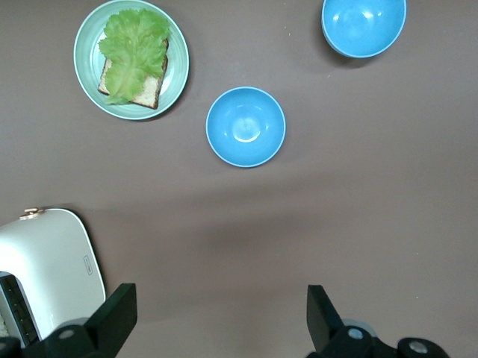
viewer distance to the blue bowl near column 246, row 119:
524 millimeters
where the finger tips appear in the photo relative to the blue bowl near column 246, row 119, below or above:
below
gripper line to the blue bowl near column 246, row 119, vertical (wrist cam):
143 millimeters up
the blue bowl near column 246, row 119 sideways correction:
20 millimeters to the right
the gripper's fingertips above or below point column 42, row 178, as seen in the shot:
below
